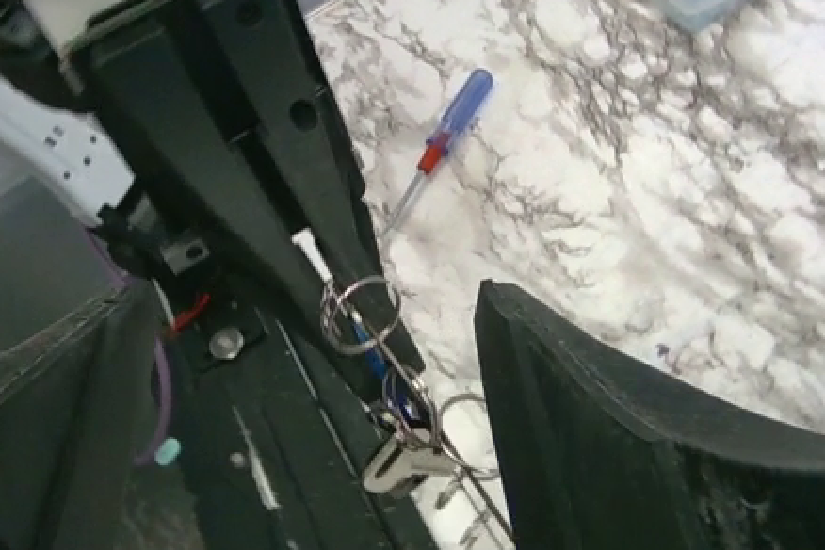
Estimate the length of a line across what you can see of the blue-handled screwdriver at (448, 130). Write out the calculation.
Real span ≈ 17.3 cm
Endpoints: (386, 222), (488, 73)
Span in pixels = √((488 - 386)² + (222 - 73)²) = 181 px
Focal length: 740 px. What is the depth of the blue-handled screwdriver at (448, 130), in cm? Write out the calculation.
Distance from the camera = focal length × real span / span in pixels = 740 × 17.3 / 181 = 70.7 cm
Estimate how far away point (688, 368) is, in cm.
51.6
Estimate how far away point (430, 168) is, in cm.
66.4
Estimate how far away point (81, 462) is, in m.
0.10
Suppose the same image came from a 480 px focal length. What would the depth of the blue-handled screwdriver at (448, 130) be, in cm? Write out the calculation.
Distance from the camera = focal length × real span / span in pixels = 480 × 17.3 / 181 = 45.9 cm
